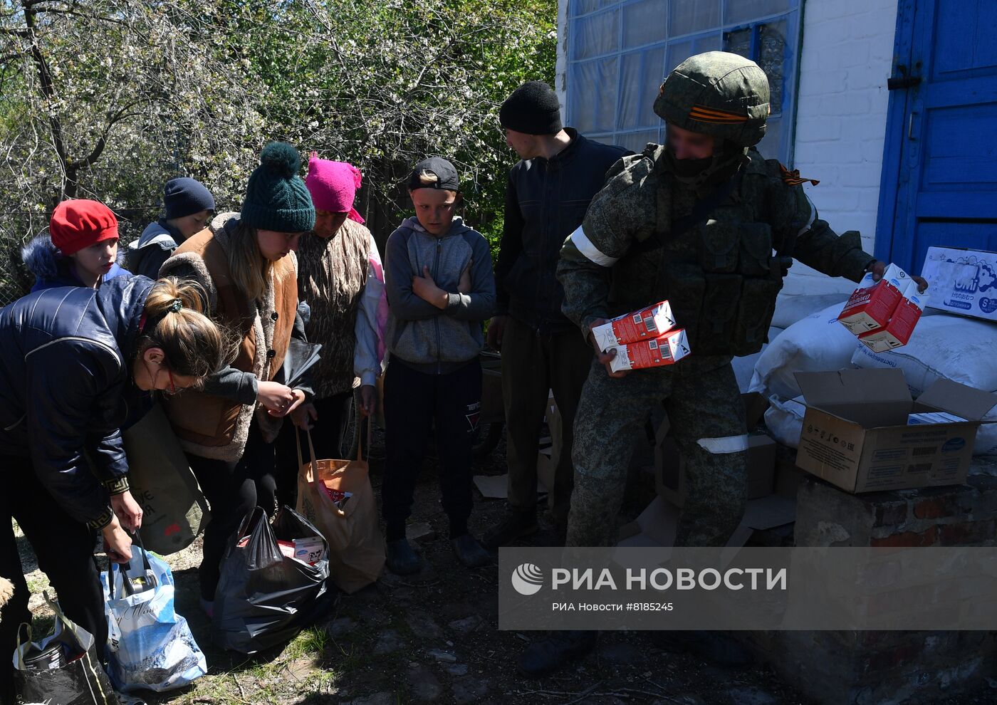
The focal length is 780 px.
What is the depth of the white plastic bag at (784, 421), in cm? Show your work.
Edges: (796, 397), (796, 448)
Real size ≈ 21.3 cm
Size in the image = 448 - 397 = 51 px
Distance = focal length · real size / size in the image = 780 · 21.3 / 51 = 325.8 cm
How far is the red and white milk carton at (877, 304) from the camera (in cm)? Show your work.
Edges: (903, 270), (848, 331)
Real size ≈ 27.1 cm
Size in the image = √((903 - 848)² + (331 - 270)²) = 82 px
Distance = focal length · real size / size in the image = 780 · 27.1 / 82 = 257.8 cm
